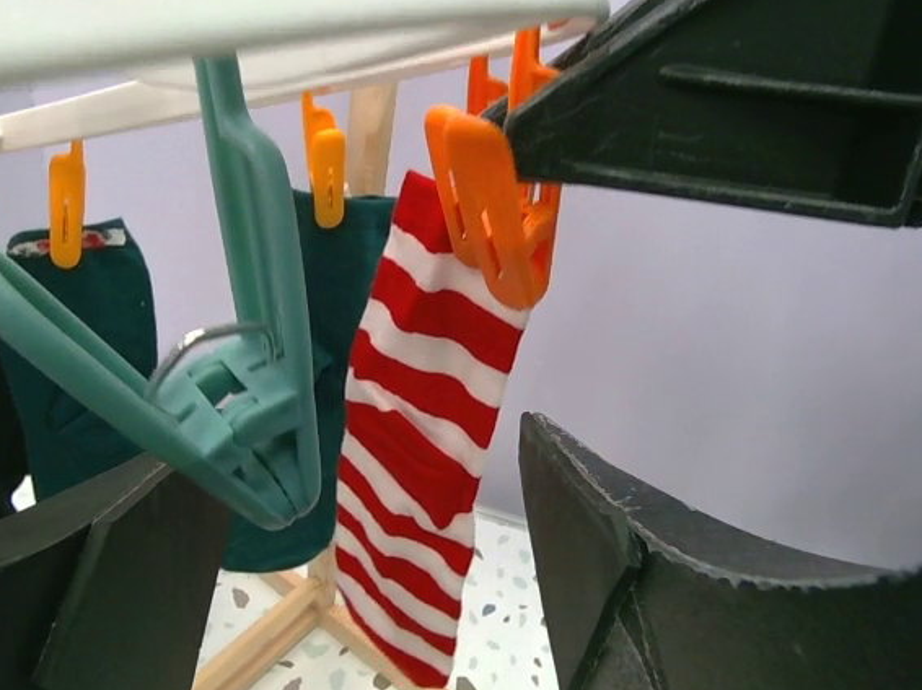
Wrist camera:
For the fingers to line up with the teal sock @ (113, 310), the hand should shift 15.3 centimetres left.
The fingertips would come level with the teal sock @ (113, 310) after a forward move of 15.2 centimetres.
